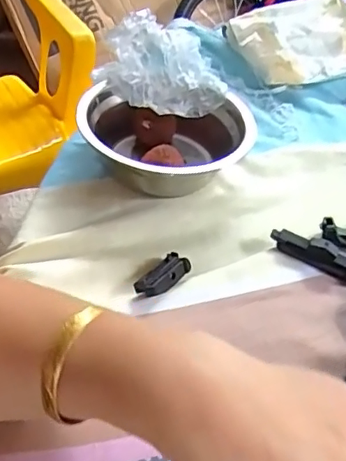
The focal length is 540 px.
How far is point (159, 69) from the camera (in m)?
0.41
